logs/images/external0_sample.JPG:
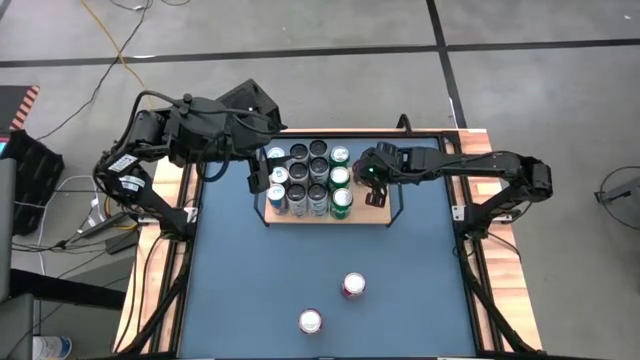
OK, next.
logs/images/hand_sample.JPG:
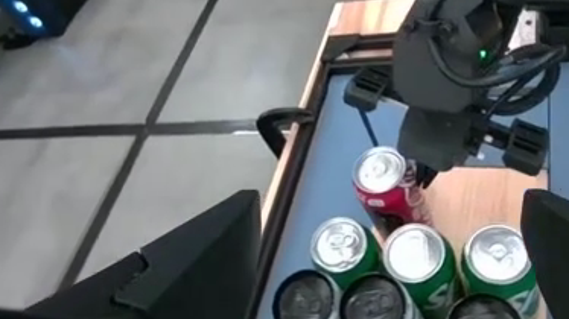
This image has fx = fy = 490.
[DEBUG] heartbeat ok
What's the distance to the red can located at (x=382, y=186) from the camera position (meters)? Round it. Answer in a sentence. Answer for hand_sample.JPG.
The distance between the lens and the red can located at (x=382, y=186) is 0.5 meters.

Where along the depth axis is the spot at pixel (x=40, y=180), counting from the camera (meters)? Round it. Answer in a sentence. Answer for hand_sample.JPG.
The distance between the camera and the spot at pixel (x=40, y=180) comes out to 2.2 meters.

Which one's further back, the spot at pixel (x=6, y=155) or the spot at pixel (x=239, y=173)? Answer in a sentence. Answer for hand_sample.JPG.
Between the spot at pixel (x=239, y=173) and the spot at pixel (x=6, y=155), the one that lies farther from the camera is the spot at pixel (x=6, y=155).

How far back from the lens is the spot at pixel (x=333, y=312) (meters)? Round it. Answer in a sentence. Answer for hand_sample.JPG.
The camera depth at the spot at pixel (x=333, y=312) is 0.4 meters.

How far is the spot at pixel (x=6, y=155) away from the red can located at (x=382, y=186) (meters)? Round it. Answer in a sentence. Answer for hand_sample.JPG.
A straight line from the spot at pixel (x=6, y=155) to the red can located at (x=382, y=186) would be 2.3 meters long.

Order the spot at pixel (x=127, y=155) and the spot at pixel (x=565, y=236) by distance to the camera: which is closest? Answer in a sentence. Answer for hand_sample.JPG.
Between the spot at pixel (x=127, y=155) and the spot at pixel (x=565, y=236), the one closer to the camera is the spot at pixel (x=565, y=236).

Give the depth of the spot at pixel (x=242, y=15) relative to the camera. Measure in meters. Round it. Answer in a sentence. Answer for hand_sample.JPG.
The z-distance from the camera to the spot at pixel (x=242, y=15) is 2.3 meters.

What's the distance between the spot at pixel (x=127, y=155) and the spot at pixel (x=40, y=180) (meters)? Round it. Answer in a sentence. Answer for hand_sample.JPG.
A string stretched from the spot at pixel (x=127, y=155) to the spot at pixel (x=40, y=180) would measure 0.4 meters.

